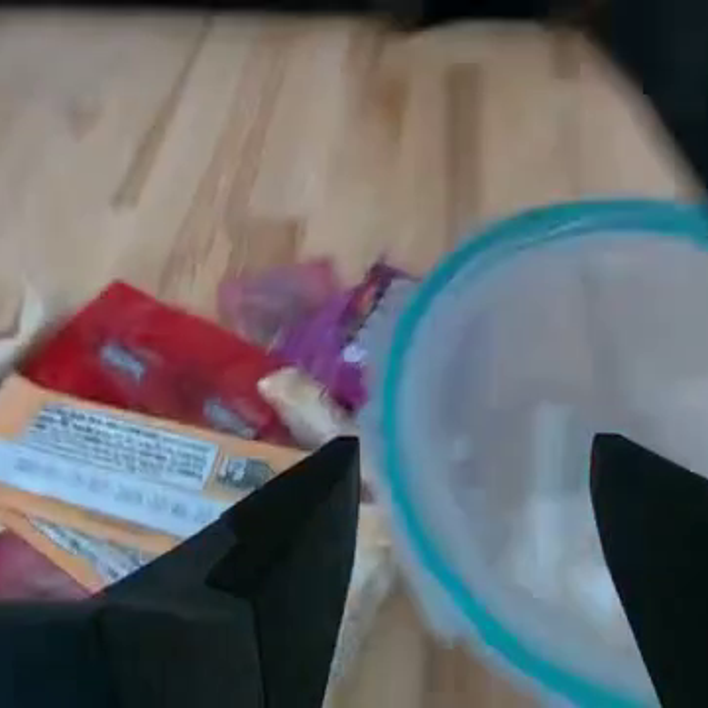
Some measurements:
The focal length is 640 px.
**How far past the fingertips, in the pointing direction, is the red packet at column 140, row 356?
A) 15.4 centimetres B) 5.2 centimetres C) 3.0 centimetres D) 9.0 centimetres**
A

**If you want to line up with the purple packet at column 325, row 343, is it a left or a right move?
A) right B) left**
B

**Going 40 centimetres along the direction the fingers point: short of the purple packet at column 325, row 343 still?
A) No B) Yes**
A

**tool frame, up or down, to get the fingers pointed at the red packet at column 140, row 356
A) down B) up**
A

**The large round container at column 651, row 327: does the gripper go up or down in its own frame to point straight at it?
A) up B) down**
B

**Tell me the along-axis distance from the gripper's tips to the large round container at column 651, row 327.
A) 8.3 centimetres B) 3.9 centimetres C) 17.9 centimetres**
C

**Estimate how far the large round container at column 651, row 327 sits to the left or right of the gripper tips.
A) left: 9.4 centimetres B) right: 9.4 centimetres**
B

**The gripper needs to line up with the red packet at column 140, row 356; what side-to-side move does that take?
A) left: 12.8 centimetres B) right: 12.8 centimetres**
A

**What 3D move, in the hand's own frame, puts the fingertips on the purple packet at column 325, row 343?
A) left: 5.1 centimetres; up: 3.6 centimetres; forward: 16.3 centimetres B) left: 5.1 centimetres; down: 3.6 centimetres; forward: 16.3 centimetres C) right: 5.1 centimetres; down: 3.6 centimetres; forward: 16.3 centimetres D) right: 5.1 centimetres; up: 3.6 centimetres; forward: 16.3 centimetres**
B

